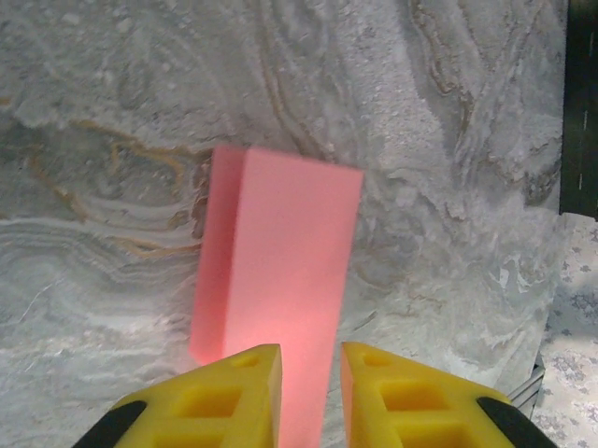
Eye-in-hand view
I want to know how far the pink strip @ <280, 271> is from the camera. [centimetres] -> 16.9 centimetres
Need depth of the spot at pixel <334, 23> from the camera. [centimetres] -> 18.3 centimetres
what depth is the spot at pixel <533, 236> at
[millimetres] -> 447 millimetres
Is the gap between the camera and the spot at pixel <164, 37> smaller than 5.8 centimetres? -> no
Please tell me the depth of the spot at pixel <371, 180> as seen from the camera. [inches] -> 9.0 inches
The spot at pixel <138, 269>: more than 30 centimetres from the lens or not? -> no
